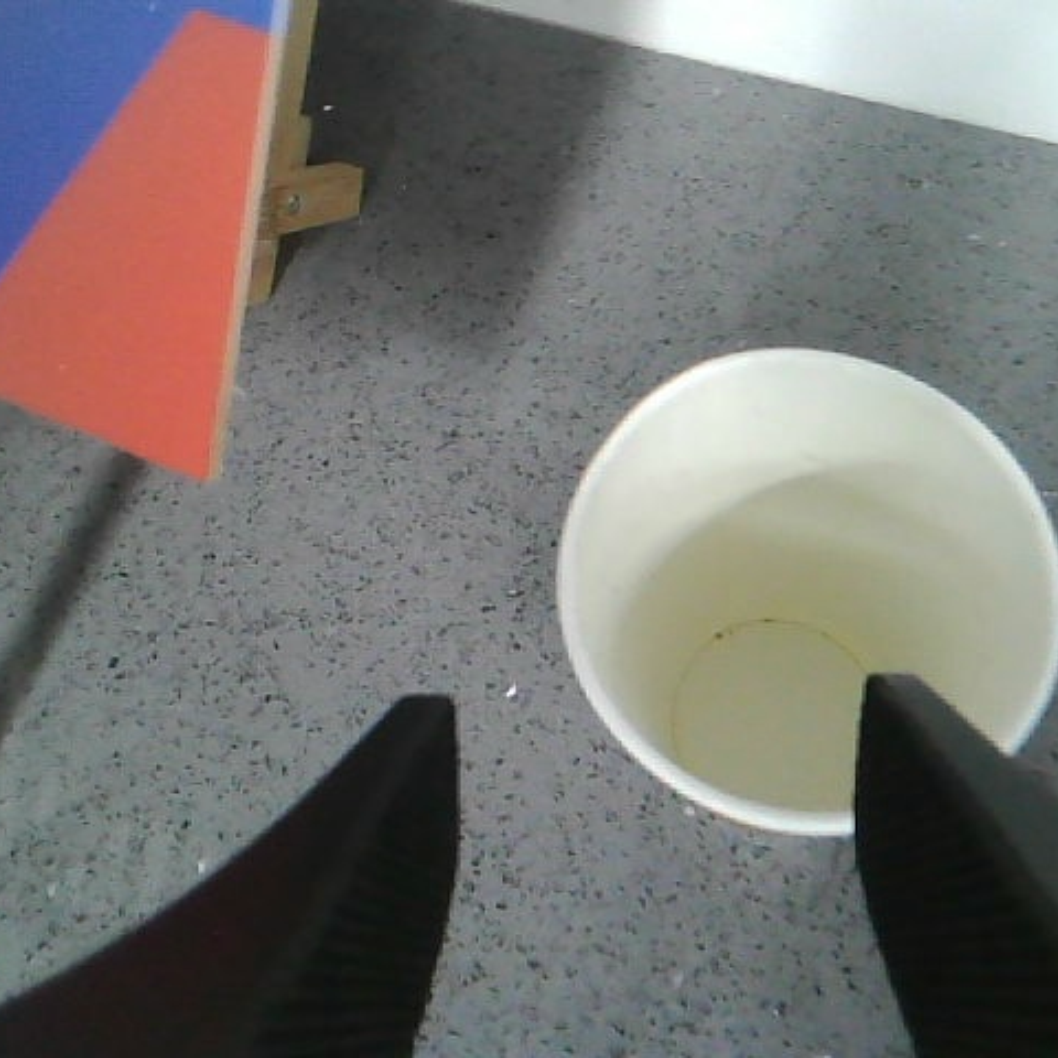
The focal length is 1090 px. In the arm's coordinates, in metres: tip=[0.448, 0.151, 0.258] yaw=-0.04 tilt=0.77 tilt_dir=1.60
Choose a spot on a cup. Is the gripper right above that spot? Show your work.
Cup: at (796, 523)
Where the gripper would land: (679, 858)
Gap right in the picture ≈ 0.030 m
Gap up in the picture ≈ 0.074 m
Picture right, in the arm's axes = (cos(yaw), sin(yaw)) = (cos(-0.04), sin(-0.04)) = (0.999, -0.040)
Picture up, in the arm's axes = (-sin(yaw), cos(yaw)) = (0.040, 0.999)
Move = gap right × picture right + gap up × picture up = 0.030 × (0.999, -0.040) + 0.074 × (0.040, 0.999) = (0.033, 0.073) m
Goal = tip + move = (0.448, 0.151) + (0.033, 0.073) = (0.481, 0.224) m
Length of the move = √(0.033² + 0.073²) = 0.080 m
Lined up (within 0.02 m)? 0.080 ≥ 0.02, so no
